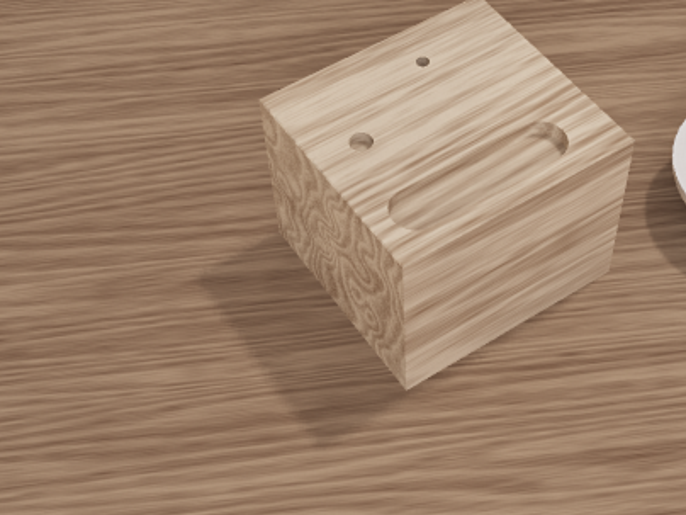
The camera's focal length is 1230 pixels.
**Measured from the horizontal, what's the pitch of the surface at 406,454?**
0 degrees

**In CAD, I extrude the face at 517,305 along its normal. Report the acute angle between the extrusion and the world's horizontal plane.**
0 degrees

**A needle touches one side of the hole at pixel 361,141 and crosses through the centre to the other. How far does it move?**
0.3 inches

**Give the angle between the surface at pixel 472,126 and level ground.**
0 degrees

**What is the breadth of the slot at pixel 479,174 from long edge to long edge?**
0.7 inches

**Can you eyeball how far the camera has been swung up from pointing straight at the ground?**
38 degrees

